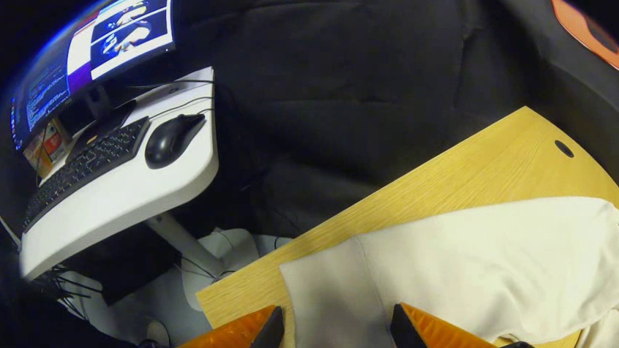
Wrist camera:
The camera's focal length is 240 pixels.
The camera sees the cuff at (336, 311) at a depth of 12.5 centimeters.
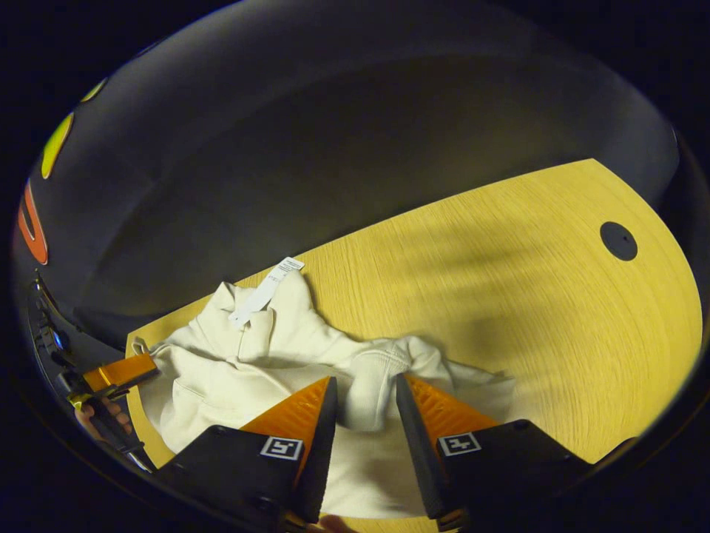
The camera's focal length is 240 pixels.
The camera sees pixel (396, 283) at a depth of 27.7 centimeters.
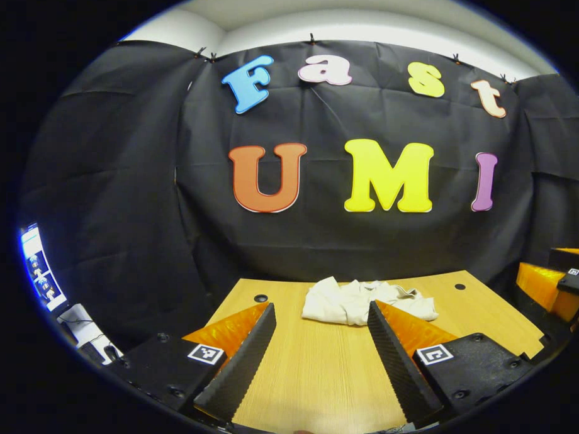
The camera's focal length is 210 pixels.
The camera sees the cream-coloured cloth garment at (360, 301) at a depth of 55.9 centimeters.
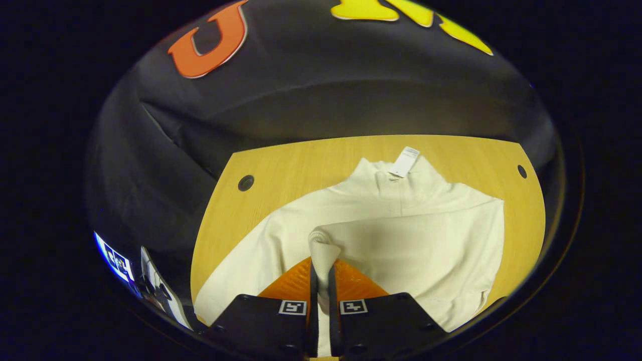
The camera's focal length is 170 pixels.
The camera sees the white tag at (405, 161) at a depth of 32.6 centimeters.
